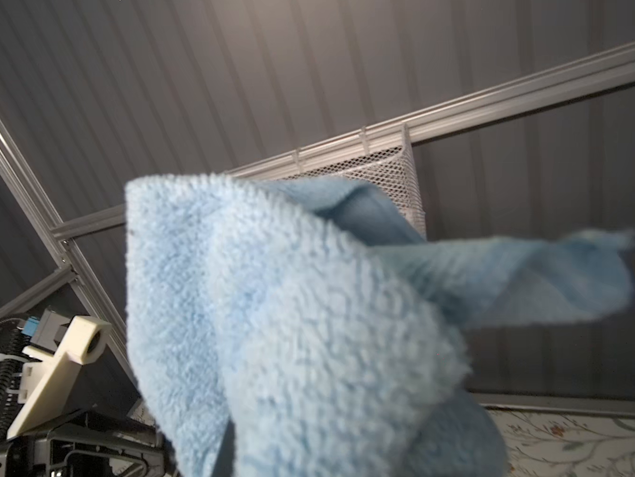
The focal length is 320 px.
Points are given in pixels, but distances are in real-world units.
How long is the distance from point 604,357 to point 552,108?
340 millimetres

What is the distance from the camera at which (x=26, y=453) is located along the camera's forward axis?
0.181 meters

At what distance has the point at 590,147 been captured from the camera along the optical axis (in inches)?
16.03

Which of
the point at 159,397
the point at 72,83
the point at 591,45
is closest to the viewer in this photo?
the point at 159,397

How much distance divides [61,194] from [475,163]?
822 mm

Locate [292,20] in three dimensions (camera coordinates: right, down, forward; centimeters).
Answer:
(-3.4, -26.7, 40.8)

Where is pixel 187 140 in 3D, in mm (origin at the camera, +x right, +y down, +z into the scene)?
(-228, -159, 521)

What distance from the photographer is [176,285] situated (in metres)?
0.075

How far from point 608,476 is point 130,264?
63.6 cm

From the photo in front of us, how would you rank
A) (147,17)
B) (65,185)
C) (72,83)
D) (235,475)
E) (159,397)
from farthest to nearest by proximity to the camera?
(65,185), (72,83), (147,17), (159,397), (235,475)

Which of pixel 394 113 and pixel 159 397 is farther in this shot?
pixel 394 113

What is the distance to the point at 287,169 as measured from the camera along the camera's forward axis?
0.485 meters

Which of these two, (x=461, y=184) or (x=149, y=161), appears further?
(x=149, y=161)

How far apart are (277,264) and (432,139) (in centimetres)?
42.5

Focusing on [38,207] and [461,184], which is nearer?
[461,184]

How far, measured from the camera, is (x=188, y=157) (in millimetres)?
535

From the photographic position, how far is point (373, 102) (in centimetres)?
43.4

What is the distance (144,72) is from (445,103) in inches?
18.03

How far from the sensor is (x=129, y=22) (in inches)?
17.82

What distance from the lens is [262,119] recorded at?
475mm

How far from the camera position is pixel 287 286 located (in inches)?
2.43

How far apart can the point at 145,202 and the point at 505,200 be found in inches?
18.63

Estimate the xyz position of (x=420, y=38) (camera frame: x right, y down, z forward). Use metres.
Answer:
(0.119, -0.221, 0.392)
